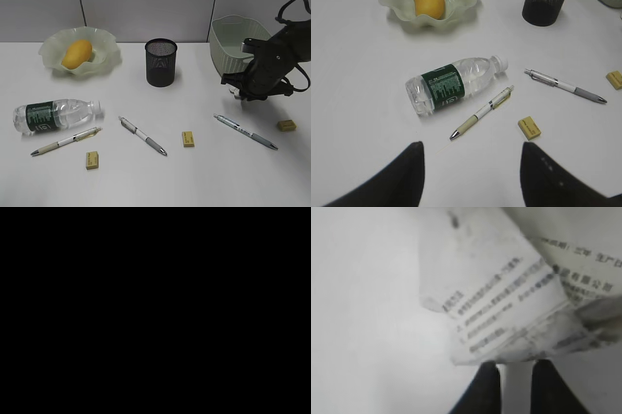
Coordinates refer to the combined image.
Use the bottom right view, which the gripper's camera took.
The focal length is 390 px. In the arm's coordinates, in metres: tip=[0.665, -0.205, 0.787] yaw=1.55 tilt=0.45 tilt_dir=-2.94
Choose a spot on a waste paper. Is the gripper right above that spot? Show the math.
Waste paper: pixel (535, 297)
Spot straight below the gripper: (520, 383)
Gap right in the picture ≈ 0.006 m
Gap up in the picture ≈ 0.029 m
Picture right, in the arm's axes = (cos(yaw), sin(yaw)) = (cos(1.55), sin(1.55)) = (0.021, 1.000)
Picture up, in the arm's axes = (-sin(yaw), cos(yaw)) = (-1.000, 0.021)
Move = gap right · picture right + gap up · picture up = 0.006 · (0.021, 1.000) + 0.029 · (-1.000, 0.021) = (-0.029, 0.007) m
Goal = tip + move = (0.665, -0.205) + (-0.029, 0.007) = (0.636, -0.198) m
Length of the move = √((-0.029)² + 0.007²) = 0.030 m
Lined up (within 0.02 m)? 0.030 ≥ 0.02, so no
